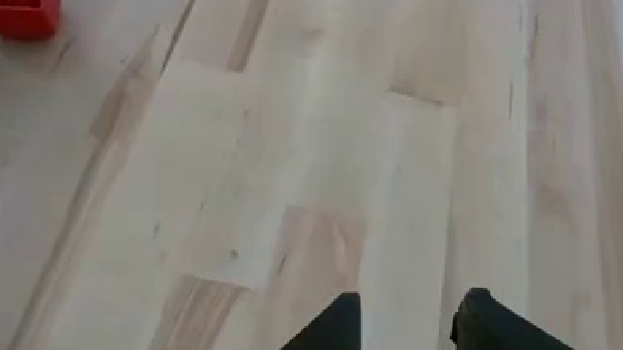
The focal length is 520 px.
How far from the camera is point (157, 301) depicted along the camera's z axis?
0.241 metres

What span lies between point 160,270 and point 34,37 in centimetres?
15.9

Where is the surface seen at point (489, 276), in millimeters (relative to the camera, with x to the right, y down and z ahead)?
(94, 54, 261)

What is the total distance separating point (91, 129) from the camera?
28.6cm

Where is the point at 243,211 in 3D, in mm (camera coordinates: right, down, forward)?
(-34, 19, 269)

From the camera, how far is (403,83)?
0.324 meters

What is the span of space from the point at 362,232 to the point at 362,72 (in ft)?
0.361

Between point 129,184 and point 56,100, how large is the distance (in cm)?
6.7

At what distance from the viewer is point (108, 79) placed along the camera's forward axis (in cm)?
30.4

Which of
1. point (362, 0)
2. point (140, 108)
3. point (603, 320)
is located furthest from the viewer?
point (362, 0)

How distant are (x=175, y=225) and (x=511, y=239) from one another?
178mm

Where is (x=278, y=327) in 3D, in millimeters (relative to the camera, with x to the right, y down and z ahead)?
(-15, 72, 239)

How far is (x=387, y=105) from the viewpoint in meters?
0.314

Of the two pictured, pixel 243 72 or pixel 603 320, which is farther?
pixel 243 72

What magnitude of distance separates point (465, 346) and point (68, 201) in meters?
0.228

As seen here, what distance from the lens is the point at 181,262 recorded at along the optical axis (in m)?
0.252

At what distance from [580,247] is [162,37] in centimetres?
27.4

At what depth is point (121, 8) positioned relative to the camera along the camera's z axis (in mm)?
333

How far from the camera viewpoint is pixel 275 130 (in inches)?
11.68

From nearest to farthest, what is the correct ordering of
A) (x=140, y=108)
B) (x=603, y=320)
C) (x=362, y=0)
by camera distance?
(x=603, y=320), (x=140, y=108), (x=362, y=0)

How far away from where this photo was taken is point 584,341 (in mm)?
246

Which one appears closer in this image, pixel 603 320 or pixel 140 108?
pixel 603 320

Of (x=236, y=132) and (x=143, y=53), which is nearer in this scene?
(x=236, y=132)
